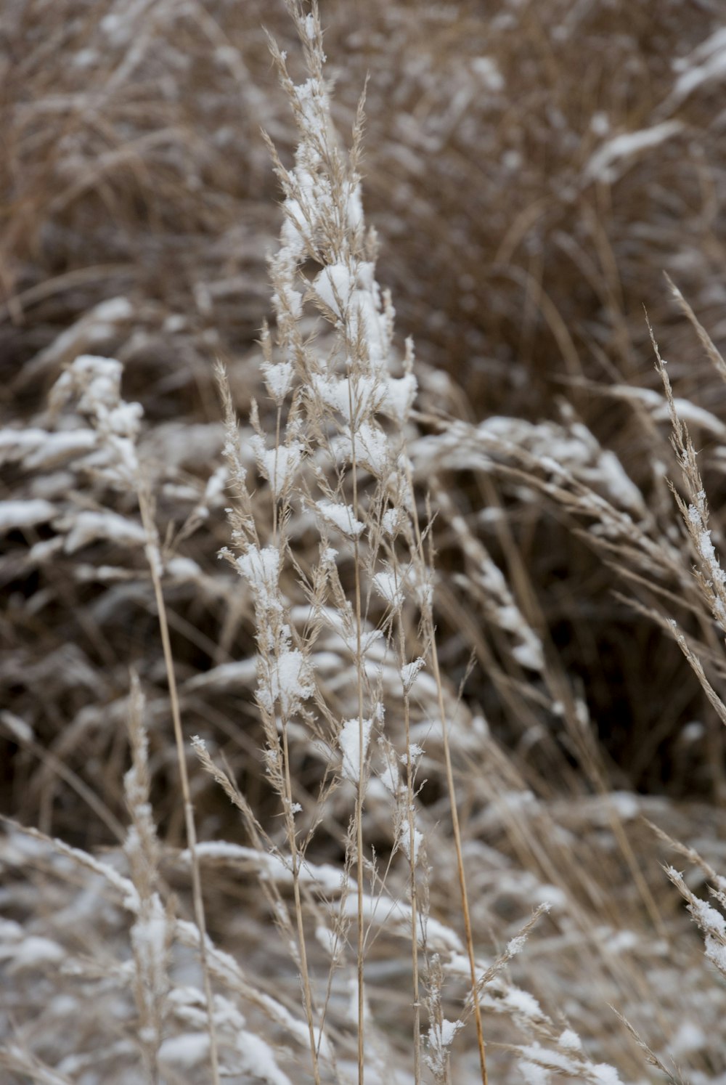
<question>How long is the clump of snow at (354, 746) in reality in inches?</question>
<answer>0.8</answer>
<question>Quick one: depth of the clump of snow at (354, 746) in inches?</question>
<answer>18.9</answer>
